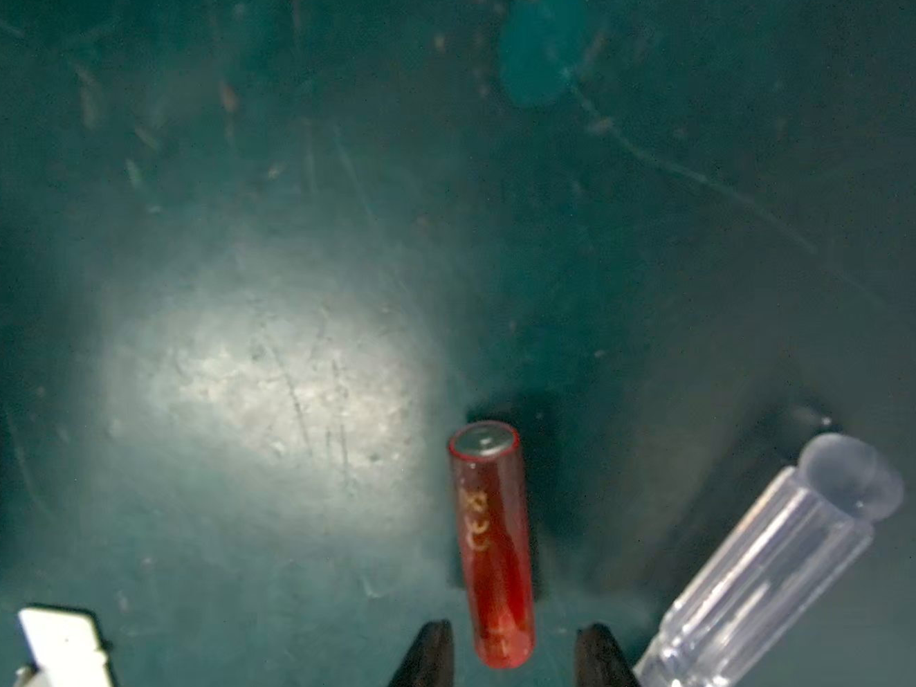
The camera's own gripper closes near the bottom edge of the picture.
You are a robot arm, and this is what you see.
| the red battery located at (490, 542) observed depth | 90 millimeters |
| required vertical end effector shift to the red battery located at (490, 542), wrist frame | 23 millimeters up |
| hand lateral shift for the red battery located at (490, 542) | 2 millimeters left |
